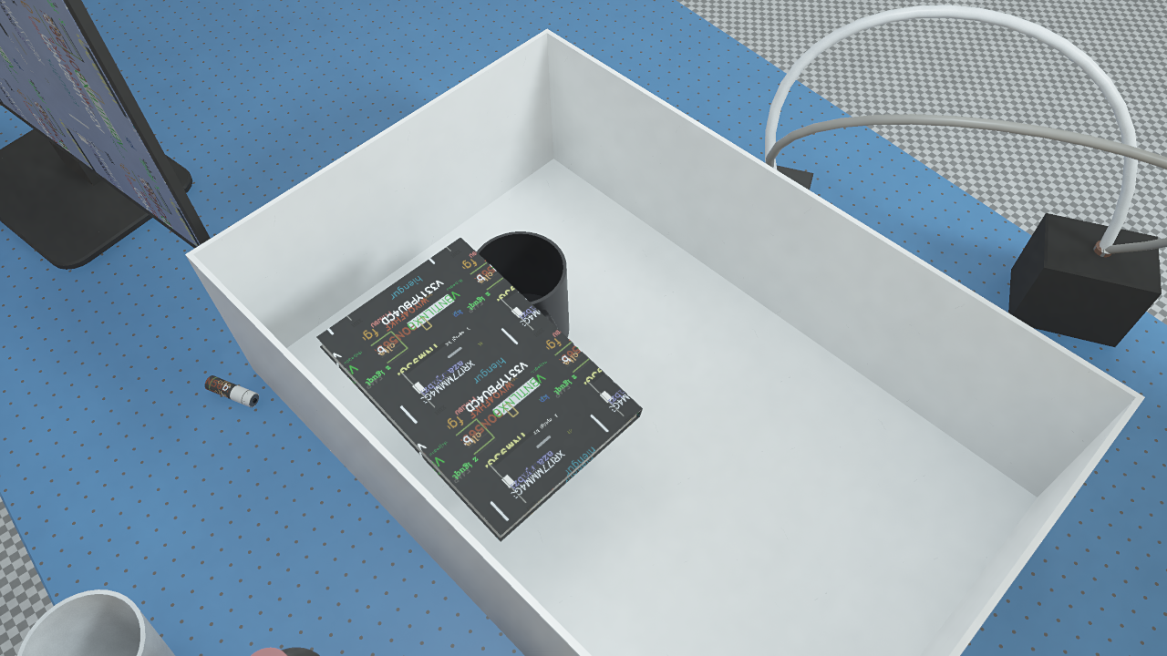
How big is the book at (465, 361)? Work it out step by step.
Real span ≈ 22.1 cm
Edges: (393, 283), (573, 477)
Apparent span = √((573 - 393)² + (477 - 283)²) = 265 px
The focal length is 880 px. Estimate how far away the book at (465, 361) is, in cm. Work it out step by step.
Distance from the camera = focal length · real span / apparent span = 880 · 22.1 / 265 = 73.4 cm
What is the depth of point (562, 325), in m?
0.810
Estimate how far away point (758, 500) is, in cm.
75.0
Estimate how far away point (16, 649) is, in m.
1.613
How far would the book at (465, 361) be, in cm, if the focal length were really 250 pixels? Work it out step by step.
Distance from the camera = focal length · real span / apparent span = 250 · 22.1 / 265 = 20.8 cm
